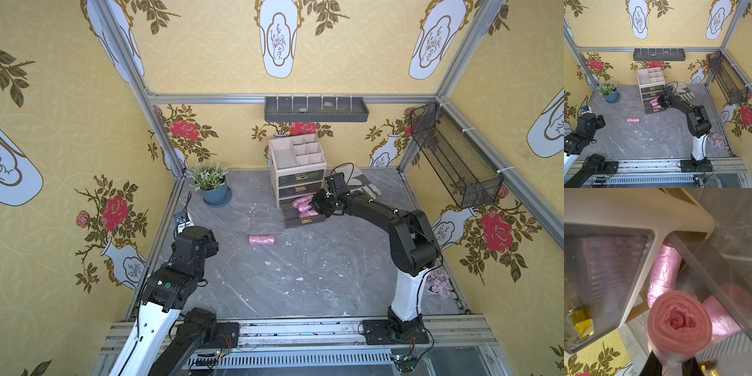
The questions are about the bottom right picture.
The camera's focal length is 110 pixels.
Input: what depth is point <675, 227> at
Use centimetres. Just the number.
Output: 7.5
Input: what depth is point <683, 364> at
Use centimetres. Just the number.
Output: 6.8
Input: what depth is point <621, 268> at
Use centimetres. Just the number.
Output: 8.0
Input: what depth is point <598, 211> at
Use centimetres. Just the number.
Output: 4.6
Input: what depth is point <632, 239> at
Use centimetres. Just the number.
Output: 6.4
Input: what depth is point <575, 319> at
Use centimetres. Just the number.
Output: 8.9
